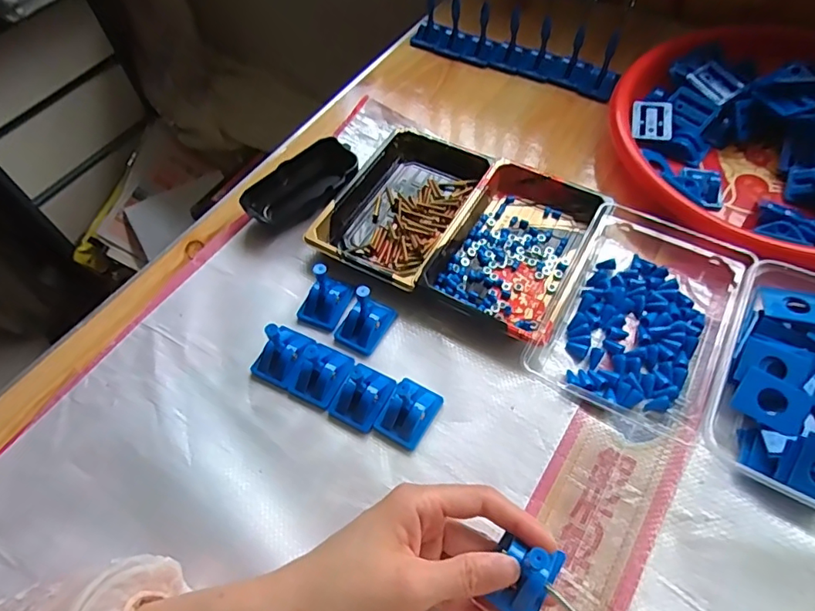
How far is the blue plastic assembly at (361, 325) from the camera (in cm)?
39.8
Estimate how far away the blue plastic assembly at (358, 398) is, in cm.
37.5
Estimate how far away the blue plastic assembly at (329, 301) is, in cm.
40.5
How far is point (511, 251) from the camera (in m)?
0.419
